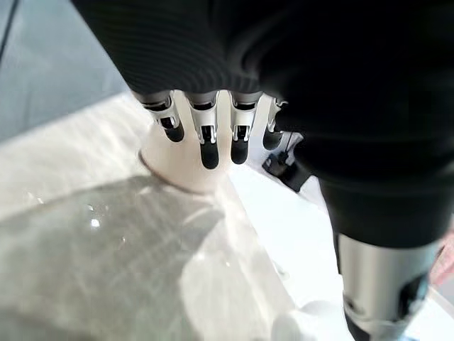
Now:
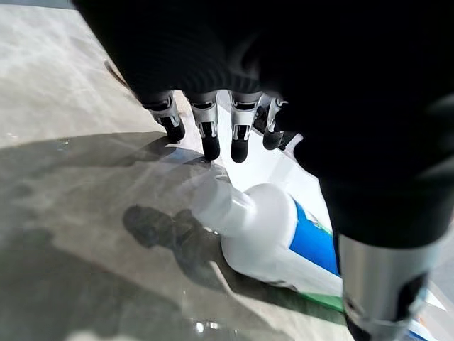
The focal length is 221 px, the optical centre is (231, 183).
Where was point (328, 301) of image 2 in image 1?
out of view
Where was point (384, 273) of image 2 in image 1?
on the gripper
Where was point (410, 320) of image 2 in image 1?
on the gripper
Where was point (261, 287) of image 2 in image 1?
out of view
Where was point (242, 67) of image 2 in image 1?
on the gripper
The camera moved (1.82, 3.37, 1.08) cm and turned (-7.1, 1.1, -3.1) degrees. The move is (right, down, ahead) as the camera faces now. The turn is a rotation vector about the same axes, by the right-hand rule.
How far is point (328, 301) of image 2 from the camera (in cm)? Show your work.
In image 1: out of view, so can't triangulate
Depth: about 14.9 cm
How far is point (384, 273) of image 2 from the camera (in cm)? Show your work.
In image 1: it moves with the camera, so can't triangulate
Depth: about 6.3 cm
